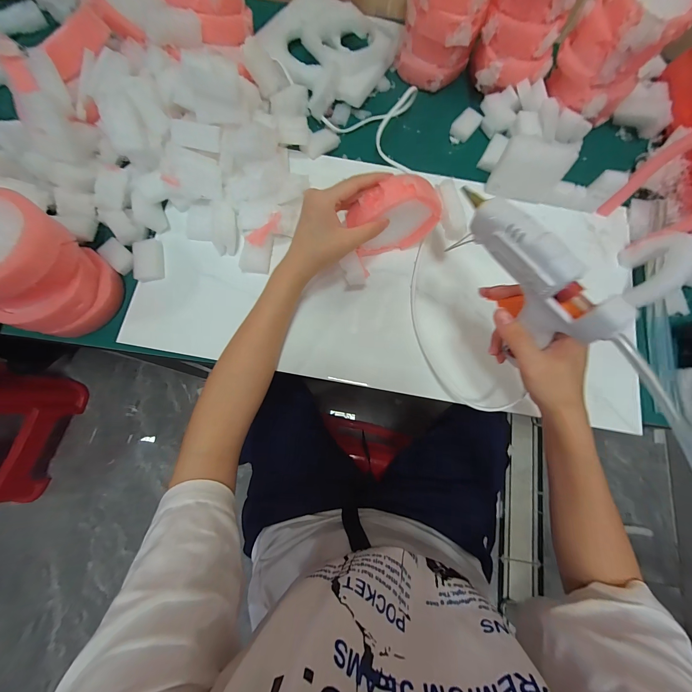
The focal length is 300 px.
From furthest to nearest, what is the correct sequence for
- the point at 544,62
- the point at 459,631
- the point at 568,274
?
the point at 544,62
the point at 459,631
the point at 568,274

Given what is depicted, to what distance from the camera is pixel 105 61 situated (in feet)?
1.033

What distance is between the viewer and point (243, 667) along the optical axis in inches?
7.07

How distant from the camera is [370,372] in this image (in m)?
0.349

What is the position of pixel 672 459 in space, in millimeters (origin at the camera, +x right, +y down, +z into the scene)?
(1109, 385, 1004)

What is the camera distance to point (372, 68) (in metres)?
0.420

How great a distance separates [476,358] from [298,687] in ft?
1.010

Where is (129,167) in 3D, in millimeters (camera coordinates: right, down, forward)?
(-256, -212, 350)

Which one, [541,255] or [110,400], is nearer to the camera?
[541,255]

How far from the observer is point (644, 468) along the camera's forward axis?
1.021 m

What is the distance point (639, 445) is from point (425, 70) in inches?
52.29

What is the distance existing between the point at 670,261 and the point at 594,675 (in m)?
0.394

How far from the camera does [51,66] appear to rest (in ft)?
1.014

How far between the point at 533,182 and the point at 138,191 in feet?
1.573

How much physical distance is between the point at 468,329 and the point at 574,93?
1.199 ft

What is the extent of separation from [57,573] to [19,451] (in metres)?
0.421

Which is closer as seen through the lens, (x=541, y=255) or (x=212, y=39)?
(x=541, y=255)

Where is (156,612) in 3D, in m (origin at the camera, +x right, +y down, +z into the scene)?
(-0.116, 0.163, 0.181)

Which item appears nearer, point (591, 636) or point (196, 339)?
point (591, 636)

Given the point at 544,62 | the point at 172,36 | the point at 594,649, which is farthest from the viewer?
the point at 544,62

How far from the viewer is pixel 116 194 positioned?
0.346 m

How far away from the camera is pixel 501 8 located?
1.196 feet

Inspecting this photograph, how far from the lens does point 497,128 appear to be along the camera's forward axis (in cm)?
41.7
